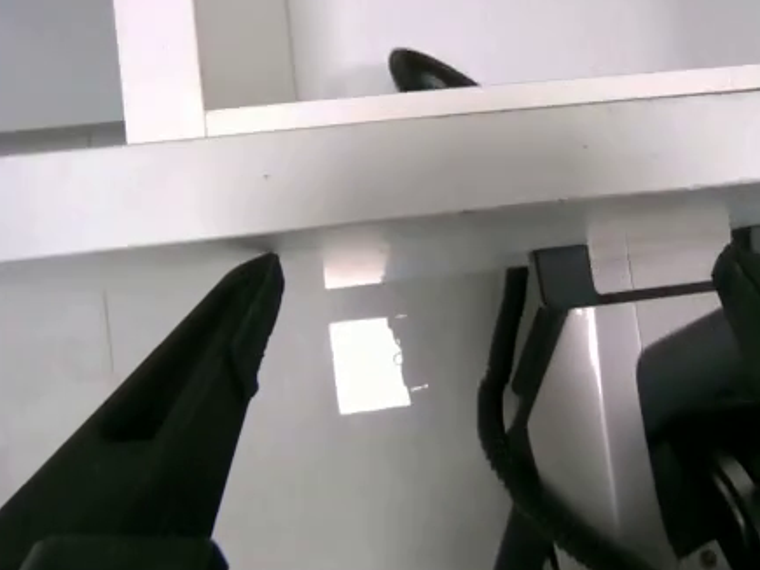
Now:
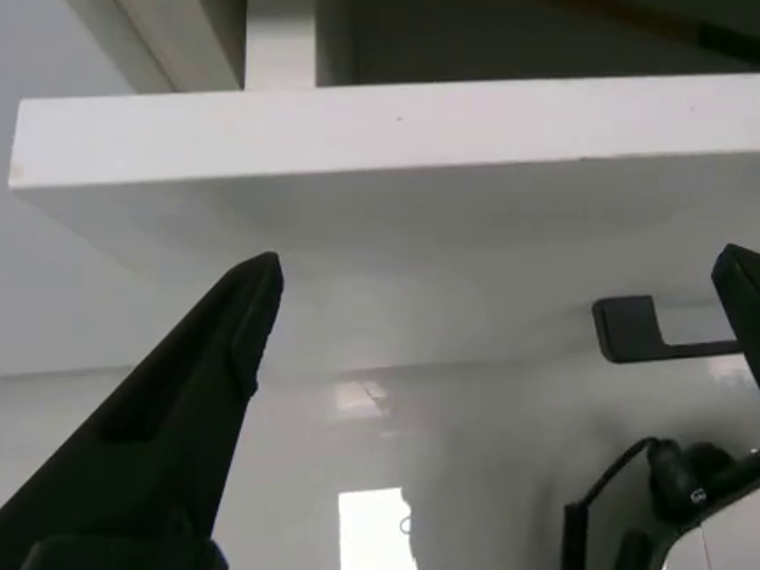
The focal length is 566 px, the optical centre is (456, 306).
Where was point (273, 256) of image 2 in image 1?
on the gripper
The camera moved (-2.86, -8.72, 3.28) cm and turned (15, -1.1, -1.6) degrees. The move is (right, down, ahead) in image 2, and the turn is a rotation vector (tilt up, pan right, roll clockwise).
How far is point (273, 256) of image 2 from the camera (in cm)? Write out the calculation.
Same point in image 1: it moves with the camera, so can't triangulate
Depth ≈ 12.3 cm
